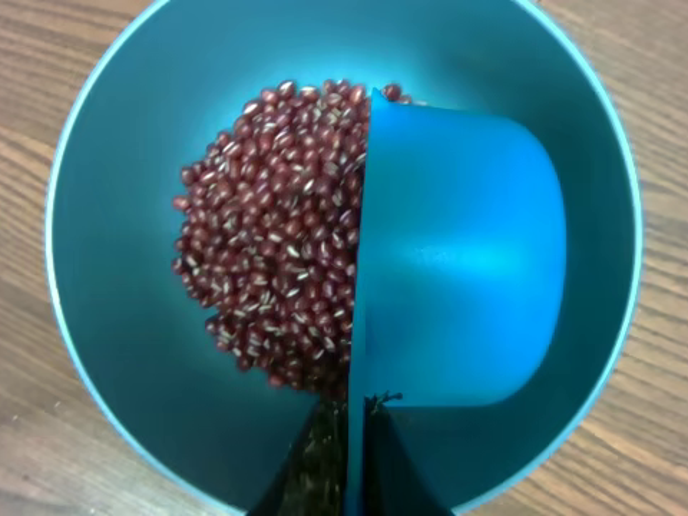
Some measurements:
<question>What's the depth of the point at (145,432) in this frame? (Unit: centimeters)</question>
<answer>Around 14.0 centimeters.</answer>
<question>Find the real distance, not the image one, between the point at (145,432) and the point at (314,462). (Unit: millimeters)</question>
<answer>Around 94 millimeters.</answer>
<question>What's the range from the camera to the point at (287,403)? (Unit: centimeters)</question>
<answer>Around 17.3 centimeters.</answer>
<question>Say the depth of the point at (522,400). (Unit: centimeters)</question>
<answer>Around 14.1 centimeters.</answer>
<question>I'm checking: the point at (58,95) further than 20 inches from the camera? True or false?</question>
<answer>False.</answer>
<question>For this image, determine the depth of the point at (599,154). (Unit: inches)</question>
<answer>Around 5.0 inches.</answer>
